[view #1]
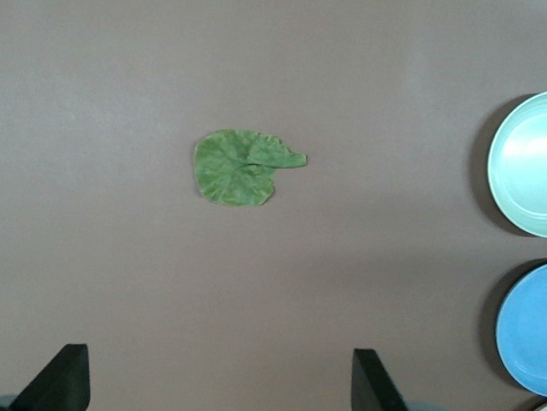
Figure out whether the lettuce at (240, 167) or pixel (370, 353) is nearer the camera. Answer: Closer: pixel (370, 353)
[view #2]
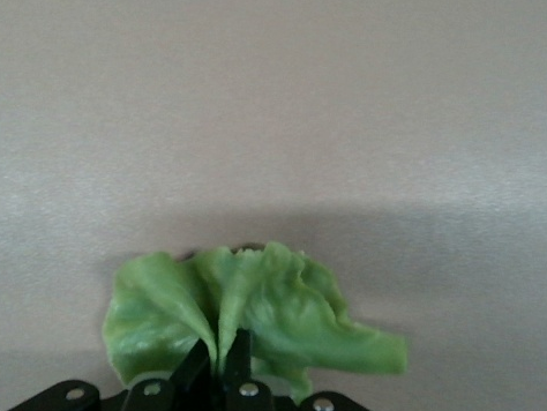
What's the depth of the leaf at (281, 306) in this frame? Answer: About 15.0cm.
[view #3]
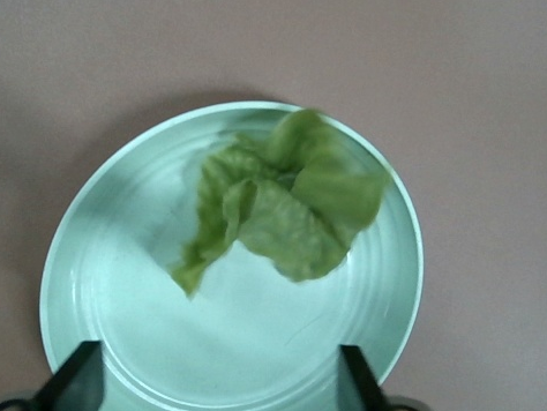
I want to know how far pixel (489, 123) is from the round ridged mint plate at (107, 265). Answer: Roughly 23.6cm.
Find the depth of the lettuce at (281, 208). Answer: Estimated at 22.1cm.
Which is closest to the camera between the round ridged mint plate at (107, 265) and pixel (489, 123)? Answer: The round ridged mint plate at (107, 265) is closest.
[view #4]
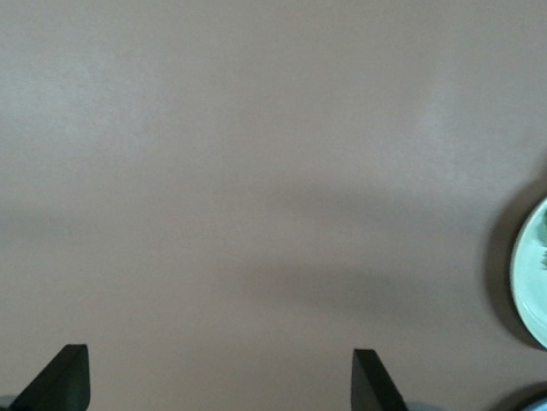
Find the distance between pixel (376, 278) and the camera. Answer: I'd say 45.5cm.
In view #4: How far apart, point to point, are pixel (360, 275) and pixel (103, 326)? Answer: Roughly 25.9cm.
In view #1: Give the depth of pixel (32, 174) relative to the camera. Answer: Its depth is about 59.0cm.
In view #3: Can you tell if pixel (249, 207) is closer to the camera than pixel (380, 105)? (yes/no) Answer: Yes.
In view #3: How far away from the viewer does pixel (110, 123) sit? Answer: It's 21.0cm away.
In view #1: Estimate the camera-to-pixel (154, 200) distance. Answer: Estimated at 60.5cm.
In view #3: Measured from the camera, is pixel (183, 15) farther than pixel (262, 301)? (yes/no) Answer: No.
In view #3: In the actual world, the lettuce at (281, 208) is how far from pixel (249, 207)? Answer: That's roughly 1.6cm.
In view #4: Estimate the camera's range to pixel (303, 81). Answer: It's roughly 42.3cm from the lens.
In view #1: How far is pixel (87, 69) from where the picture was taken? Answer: About 58.3cm from the camera.
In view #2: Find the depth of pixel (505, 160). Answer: Approximately 17.4cm.
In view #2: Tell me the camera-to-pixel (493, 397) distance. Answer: That's 16.8cm.
